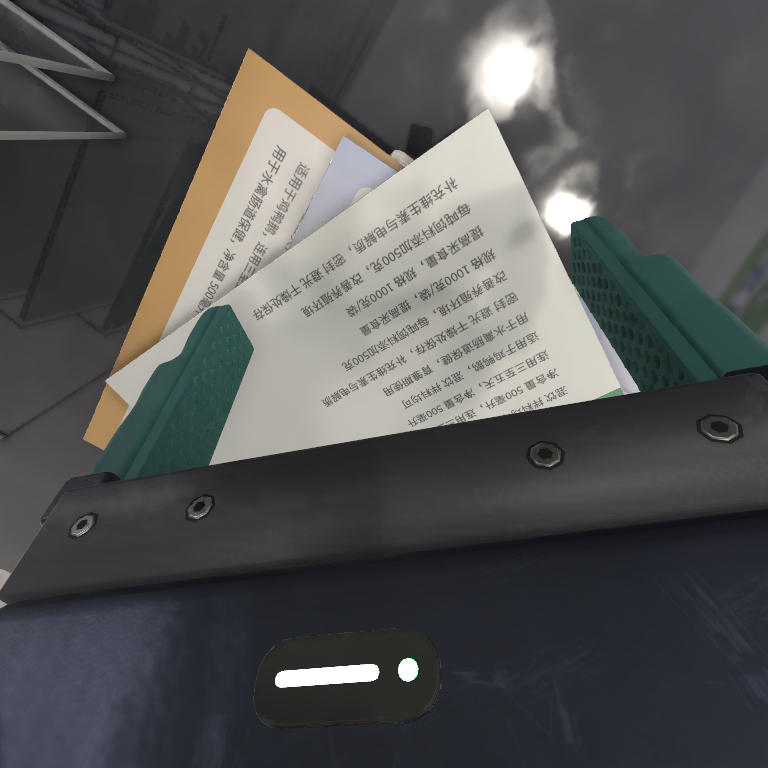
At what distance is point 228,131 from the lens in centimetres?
17.3

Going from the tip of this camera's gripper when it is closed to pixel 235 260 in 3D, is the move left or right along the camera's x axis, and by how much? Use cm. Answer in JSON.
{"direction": "left", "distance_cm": 6.9}

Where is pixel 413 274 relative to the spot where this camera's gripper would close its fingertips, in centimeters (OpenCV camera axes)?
(0.8, -1.5, 3.9)

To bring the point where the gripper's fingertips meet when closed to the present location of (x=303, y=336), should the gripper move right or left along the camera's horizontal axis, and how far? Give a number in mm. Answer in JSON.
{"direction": "left", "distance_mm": 40}

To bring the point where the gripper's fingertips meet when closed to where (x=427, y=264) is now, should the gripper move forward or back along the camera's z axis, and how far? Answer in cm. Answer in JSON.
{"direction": "forward", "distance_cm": 3.6}

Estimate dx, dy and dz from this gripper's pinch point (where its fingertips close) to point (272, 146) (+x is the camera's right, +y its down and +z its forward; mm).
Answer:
(-47, -61, 25)

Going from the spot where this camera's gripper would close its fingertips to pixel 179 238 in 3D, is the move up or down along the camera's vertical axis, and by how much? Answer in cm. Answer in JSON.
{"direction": "up", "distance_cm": 3.2}

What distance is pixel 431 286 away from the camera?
0.624ft

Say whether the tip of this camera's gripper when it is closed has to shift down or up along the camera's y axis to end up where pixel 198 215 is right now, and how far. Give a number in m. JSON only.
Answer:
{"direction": "up", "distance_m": 0.040}

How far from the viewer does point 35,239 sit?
25.4cm

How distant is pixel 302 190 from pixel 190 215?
0.162 ft

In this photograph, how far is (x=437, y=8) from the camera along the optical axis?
0.639 ft

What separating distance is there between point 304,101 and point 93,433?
20.0 cm

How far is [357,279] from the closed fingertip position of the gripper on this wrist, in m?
0.05

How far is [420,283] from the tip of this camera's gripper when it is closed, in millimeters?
44

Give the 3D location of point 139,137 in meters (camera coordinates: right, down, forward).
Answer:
(-0.123, -0.124, 0.226)

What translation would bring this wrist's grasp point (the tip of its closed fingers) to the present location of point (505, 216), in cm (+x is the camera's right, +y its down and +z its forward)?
(4.3, -3.5, 2.6)

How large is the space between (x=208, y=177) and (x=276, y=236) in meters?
0.03

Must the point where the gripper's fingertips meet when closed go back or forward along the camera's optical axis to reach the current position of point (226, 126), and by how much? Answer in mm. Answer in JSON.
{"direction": "forward", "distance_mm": 23}

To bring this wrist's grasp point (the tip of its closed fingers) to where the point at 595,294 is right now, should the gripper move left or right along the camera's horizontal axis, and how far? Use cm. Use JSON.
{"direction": "right", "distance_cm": 5.3}
